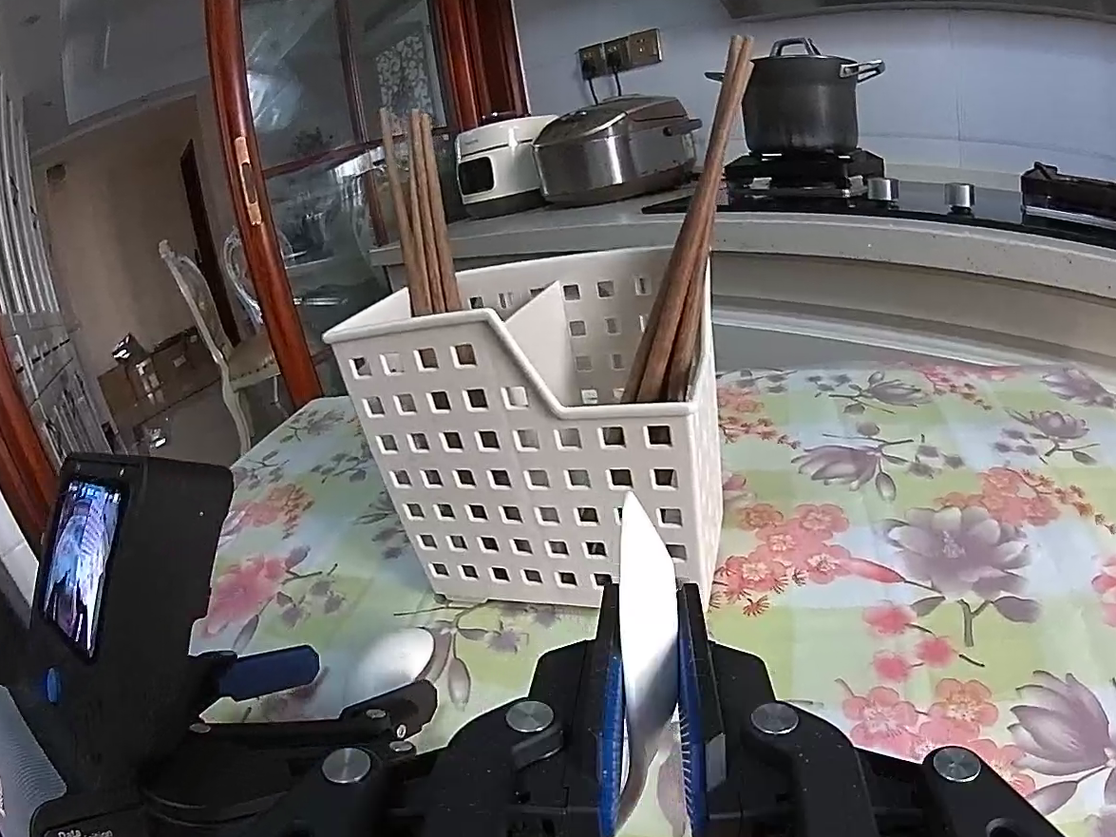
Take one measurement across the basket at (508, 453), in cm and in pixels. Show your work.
Physical span ≈ 16.2 cm
Edges: (510, 263), (560, 604)
Span in the image = √((560 - 510)² + (604 - 263)²) = 345 px
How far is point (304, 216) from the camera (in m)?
1.179
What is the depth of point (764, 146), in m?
0.804
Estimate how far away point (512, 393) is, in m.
0.209
